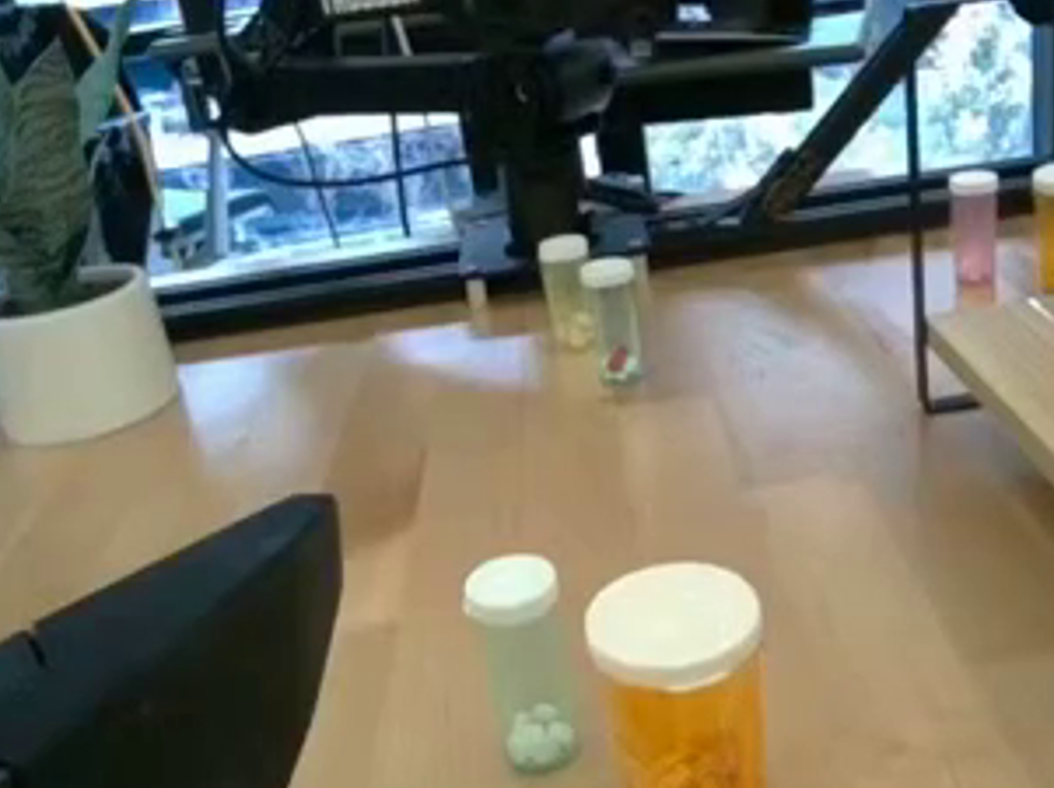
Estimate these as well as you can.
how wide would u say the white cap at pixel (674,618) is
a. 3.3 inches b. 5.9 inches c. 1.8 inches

c. 1.8 inches

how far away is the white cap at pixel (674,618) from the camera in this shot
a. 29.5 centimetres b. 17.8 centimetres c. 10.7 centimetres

a. 29.5 centimetres

